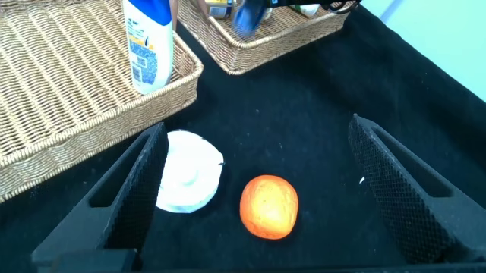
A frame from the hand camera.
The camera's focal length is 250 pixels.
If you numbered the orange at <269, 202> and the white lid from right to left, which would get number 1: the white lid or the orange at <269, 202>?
the orange
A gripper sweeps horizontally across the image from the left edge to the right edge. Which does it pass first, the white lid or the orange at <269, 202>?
the white lid
